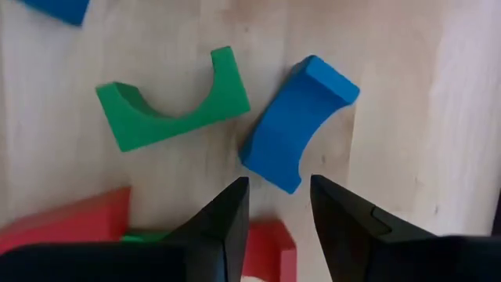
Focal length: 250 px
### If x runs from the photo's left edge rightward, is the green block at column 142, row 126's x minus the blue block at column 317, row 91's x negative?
yes

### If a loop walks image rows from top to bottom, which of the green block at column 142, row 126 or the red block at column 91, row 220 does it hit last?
the red block

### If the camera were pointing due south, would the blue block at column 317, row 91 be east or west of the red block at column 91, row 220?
west

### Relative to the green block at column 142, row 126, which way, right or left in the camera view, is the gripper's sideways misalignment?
right

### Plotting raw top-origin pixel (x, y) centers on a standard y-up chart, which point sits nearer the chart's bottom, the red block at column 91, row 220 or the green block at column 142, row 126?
the green block

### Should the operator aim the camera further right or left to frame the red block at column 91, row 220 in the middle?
left

